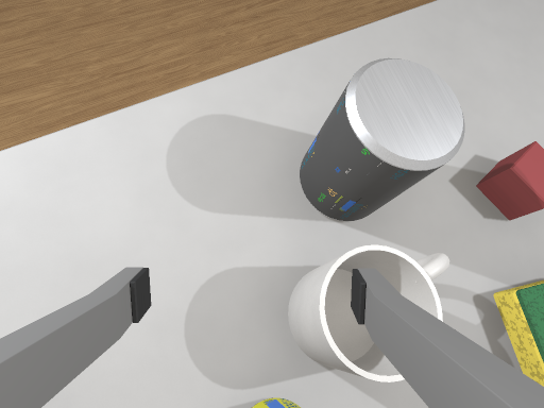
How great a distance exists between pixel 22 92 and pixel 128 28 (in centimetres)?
37.9

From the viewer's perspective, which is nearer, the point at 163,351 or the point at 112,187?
the point at 163,351

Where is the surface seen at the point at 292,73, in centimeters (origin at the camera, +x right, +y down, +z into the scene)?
(1.9, -12.0, 33.5)

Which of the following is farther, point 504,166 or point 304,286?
point 504,166

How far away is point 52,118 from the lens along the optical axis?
3.417 feet

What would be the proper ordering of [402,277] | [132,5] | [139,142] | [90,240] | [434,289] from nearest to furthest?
[434,289], [402,277], [90,240], [139,142], [132,5]

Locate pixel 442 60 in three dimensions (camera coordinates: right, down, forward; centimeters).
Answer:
(17.6, -14.8, 37.5)

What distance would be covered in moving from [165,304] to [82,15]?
1.256 m

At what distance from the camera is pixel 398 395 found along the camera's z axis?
261mm

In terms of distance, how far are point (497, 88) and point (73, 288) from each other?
428 mm

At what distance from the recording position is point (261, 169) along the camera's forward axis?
298mm

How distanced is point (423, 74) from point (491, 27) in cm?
27.2

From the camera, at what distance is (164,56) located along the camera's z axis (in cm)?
117.4

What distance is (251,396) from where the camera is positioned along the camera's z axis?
24.4 centimetres

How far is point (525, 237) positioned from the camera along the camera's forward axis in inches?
12.77

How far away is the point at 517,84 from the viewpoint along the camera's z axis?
1.260ft

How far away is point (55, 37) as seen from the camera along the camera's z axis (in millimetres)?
1125
